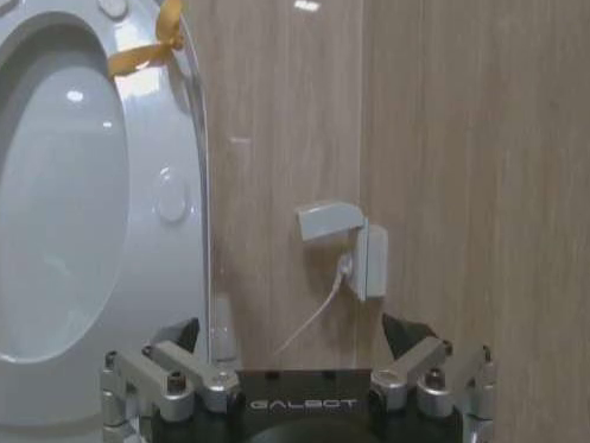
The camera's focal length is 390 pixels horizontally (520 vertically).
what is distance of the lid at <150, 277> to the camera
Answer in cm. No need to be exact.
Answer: It's 39 cm away.
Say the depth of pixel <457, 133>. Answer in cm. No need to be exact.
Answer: 49 cm, roughly.
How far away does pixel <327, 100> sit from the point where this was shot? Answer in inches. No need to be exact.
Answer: Depth: 31 in.
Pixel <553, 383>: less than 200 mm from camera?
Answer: no
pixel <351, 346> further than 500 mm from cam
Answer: yes
